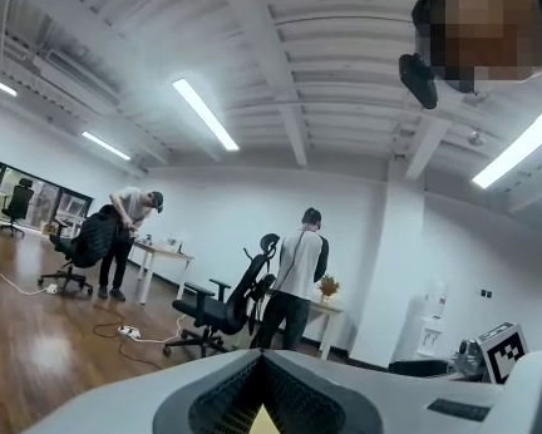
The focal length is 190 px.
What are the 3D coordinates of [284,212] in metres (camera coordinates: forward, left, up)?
(2.980, -0.205, 0.071)

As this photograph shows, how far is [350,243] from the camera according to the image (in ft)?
8.301

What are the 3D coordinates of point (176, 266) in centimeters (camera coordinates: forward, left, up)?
(348.7, 192.0, -96.0)

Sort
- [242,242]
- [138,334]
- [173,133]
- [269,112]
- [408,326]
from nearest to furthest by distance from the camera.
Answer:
[138,334] → [408,326] → [269,112] → [242,242] → [173,133]

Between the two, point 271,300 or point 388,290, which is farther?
point 388,290

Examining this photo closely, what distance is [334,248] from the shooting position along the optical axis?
2.580 metres

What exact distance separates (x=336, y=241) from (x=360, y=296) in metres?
0.834

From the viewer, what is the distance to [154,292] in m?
2.571

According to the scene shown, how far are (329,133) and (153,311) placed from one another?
331.0 centimetres

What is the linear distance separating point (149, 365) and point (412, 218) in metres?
3.190

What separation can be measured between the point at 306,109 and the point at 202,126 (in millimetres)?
1771

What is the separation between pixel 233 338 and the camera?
188.0 cm

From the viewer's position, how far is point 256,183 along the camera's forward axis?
130.07 inches

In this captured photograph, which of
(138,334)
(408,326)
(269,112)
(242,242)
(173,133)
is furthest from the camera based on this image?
(173,133)

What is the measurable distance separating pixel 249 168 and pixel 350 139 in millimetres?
1749

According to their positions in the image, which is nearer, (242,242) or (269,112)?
(269,112)

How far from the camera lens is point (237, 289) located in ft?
4.351

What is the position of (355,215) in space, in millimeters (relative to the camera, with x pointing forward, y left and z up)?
(2621, -1210, 50)

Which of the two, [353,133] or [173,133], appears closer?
[353,133]

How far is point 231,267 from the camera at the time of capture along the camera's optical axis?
9.804 ft

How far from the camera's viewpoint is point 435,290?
5.515ft

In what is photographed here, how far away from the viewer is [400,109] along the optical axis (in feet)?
4.632

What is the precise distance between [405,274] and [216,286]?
2.844 metres
